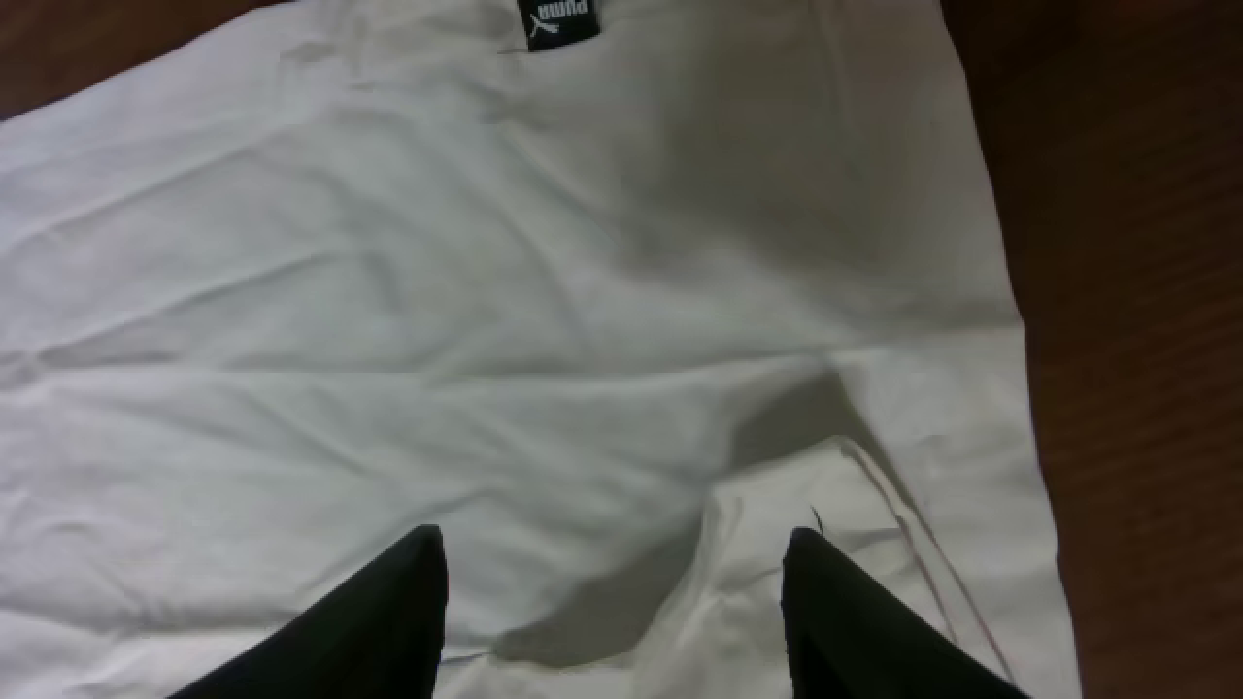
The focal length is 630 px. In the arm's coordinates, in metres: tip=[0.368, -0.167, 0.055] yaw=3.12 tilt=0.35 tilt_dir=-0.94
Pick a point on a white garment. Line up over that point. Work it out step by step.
White garment: at (451, 280)
Where the gripper would land: (674, 445)
Error right in the image ≈ -0.060 m
Error up in the image ≈ 0.041 m
Image right, in the arm's axes = (cos(yaw), sin(yaw)) = (cos(3.12), sin(3.12)) = (-1.000, 0.022)
Image up, in the arm's axes = (-sin(yaw), cos(yaw)) = (-0.022, -1.000)
Move = error right × image right + error up × image up = -0.060 × (-1.000, 0.022) + 0.041 × (-0.022, -1.000) = (0.059, -0.042) m
Goal = tip + move = (0.368, -0.167) + (0.059, -0.042) = (0.427, -0.209) m
Length of the move = √(0.059² + (-0.042)²) = 0.072 m
Lined up before the move (within 0.02 m)? 0.072 ≥ 0.02, so no
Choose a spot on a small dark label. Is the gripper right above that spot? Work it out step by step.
Small dark label: at (550, 35)
Where the gripper would land: (674, 445)
Error right in the image ≈ -0.031 m
Error up in the image ≈ 0.098 m
Image right, in the arm's axes = (cos(yaw), sin(yaw)) = (cos(3.12), sin(3.12)) = (-1.000, 0.022)
Image up, in the arm's axes = (-sin(yaw), cos(yaw)) = (-0.022, -1.000)
Move = error right × image right + error up × image up = -0.031 × (-1.000, 0.022) + 0.098 × (-0.022, -1.000) = (0.029, -0.099) m
Goal = tip + move = (0.368, -0.167) + (0.029, -0.099) = (0.397, -0.266) m
Length of the move = √(0.029² + (-0.099)²) = 0.103 m
Lined up (within 0.02 m)? 0.103 ≥ 0.02, so no
